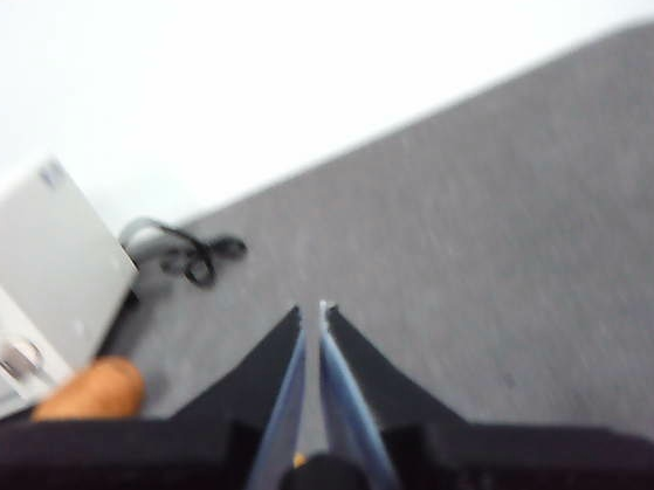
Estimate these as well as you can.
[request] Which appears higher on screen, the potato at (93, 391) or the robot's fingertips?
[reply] the robot's fingertips
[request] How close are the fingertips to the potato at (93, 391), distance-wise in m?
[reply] 0.376
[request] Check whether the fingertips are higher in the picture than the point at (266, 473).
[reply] yes
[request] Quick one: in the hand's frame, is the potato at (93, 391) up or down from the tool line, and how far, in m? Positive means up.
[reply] -0.221
